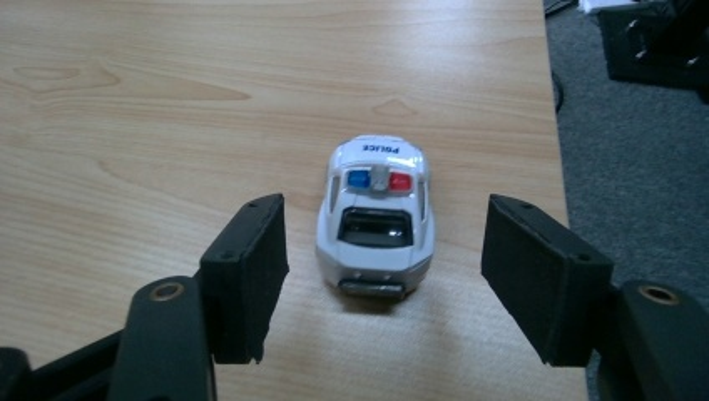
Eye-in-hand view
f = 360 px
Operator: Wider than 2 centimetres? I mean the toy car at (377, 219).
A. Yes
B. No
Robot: A. Yes
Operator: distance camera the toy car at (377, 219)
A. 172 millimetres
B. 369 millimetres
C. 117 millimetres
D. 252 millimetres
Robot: C. 117 millimetres
